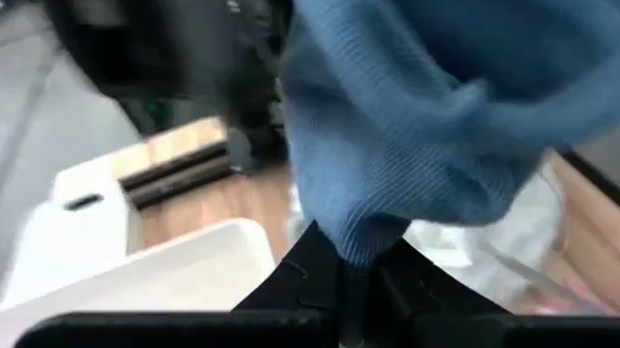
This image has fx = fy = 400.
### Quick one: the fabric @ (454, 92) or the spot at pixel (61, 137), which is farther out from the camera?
the spot at pixel (61, 137)

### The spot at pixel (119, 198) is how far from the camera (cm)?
61.4 cm

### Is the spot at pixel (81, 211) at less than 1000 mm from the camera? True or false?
true

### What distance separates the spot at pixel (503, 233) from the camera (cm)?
44.4 cm

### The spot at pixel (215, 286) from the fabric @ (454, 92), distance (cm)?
27.7 cm

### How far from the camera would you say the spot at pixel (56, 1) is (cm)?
11.6 cm

